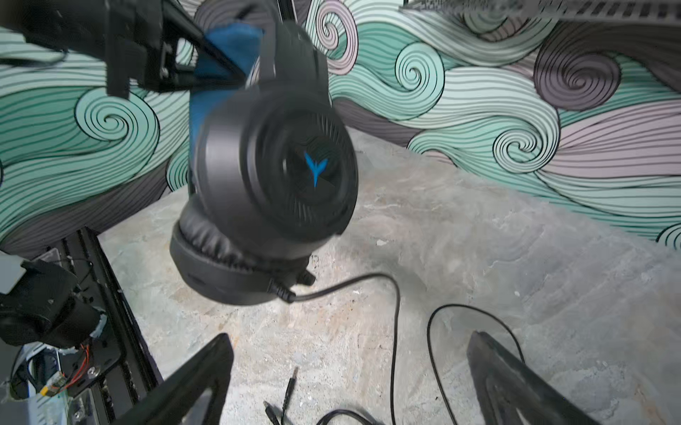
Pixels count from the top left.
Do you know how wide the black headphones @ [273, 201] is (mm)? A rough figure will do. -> around 91 mm
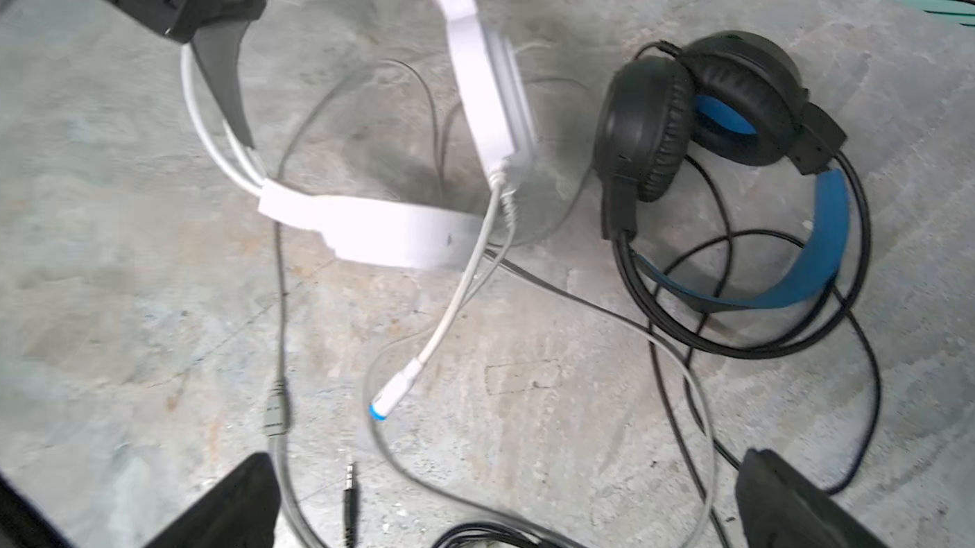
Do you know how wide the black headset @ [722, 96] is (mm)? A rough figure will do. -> around 186 mm
